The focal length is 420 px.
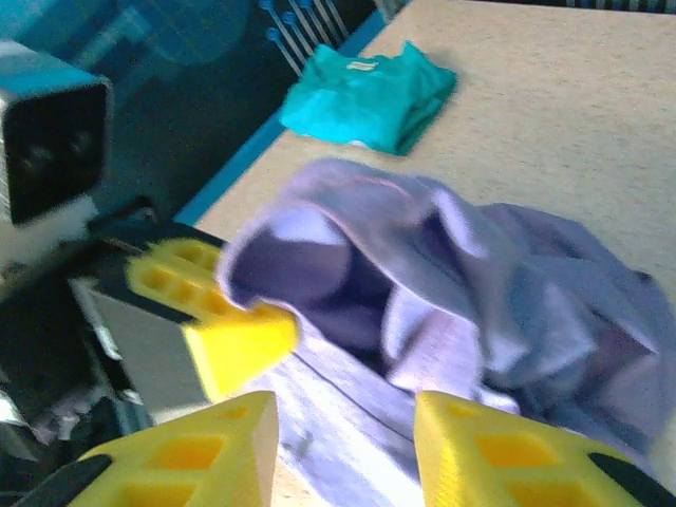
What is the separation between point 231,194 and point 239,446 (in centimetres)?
60.1

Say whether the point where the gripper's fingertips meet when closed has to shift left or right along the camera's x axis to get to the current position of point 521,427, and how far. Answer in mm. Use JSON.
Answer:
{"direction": "right", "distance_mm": 30}

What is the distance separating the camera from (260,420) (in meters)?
0.078

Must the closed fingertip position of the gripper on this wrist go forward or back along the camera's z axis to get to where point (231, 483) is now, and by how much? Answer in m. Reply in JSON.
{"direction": "back", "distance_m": 0.032}

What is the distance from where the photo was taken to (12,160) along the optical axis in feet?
0.373

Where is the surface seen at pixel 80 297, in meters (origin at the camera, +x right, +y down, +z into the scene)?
(-0.090, 0.014, 0.143)

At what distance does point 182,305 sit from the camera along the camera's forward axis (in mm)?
138

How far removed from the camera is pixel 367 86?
0.528 m

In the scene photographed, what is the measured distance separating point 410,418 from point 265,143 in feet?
1.934

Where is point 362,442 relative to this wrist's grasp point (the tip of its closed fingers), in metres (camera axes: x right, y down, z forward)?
(0.008, 0.043, 0.080)

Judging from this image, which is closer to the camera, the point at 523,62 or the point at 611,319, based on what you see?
the point at 611,319

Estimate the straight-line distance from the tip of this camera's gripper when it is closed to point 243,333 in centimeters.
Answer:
5.8

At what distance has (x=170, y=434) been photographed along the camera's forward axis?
7.2 centimetres

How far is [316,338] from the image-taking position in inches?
6.08

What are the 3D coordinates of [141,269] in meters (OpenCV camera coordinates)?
(-0.070, 0.004, 0.145)

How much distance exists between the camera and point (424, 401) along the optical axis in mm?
85

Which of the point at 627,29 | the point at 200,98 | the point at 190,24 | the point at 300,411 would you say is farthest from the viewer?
the point at 200,98

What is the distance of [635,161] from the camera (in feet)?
1.191

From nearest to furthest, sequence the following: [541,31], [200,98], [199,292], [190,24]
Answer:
[199,292] < [541,31] < [190,24] < [200,98]

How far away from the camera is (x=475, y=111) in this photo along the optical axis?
0.483m

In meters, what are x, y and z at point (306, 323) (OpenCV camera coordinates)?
(-0.012, 0.024, 0.151)

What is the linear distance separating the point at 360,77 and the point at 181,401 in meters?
0.499

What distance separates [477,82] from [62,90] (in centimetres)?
48.8

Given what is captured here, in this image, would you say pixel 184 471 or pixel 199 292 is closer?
pixel 184 471

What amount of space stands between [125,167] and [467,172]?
0.495 m

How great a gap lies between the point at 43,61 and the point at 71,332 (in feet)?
0.294

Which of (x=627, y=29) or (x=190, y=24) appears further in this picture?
(x=190, y=24)
